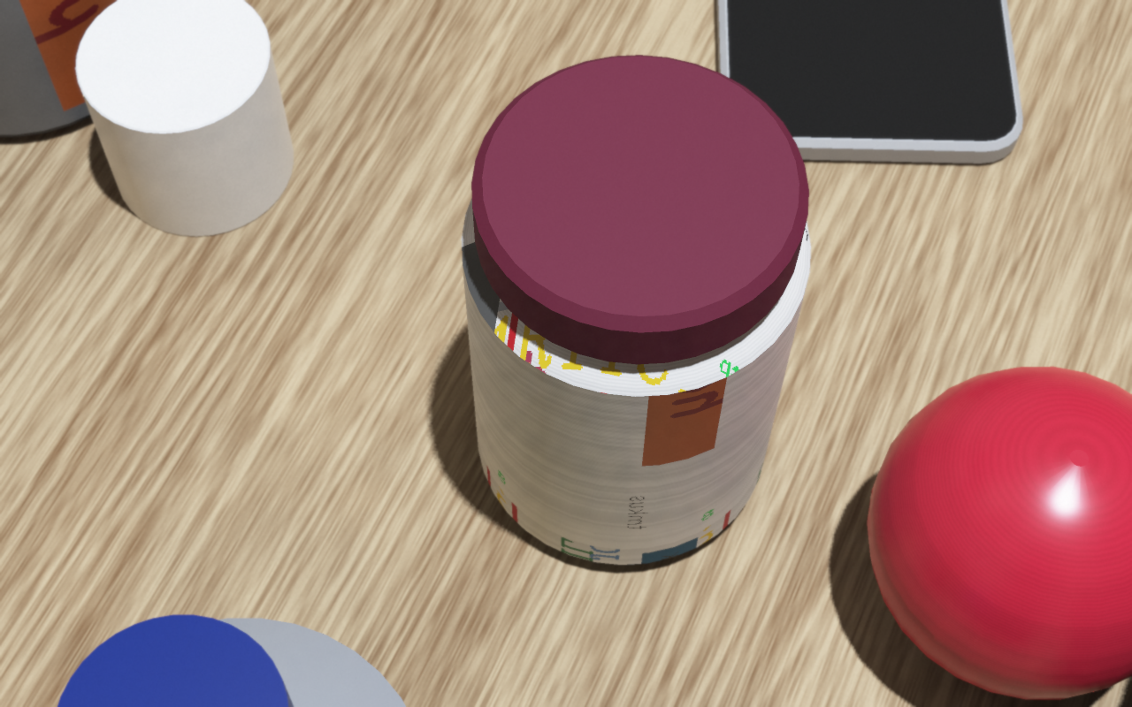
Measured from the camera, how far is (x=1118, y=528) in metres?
0.314

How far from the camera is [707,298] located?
0.292 m

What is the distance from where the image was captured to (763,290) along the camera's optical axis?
0.295 metres

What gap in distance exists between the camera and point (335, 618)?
372 mm

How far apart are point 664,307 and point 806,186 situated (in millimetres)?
37

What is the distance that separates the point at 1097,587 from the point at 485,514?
135 mm

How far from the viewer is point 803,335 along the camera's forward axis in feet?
1.338

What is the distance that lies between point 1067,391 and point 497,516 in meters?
0.128

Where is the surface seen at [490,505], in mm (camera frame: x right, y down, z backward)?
(-17, 34, -386)

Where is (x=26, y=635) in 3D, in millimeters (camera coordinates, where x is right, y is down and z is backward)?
(-116, 61, -370)

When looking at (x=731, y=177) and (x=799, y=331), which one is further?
(x=799, y=331)

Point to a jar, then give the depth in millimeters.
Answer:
(631,302), 291 millimeters

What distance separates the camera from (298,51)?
1.475ft

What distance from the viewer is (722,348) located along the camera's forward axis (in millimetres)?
306

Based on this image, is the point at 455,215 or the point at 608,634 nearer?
the point at 608,634

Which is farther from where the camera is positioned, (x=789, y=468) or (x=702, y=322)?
(x=789, y=468)

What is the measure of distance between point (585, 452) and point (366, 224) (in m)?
0.120

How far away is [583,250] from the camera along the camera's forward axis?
0.297 m
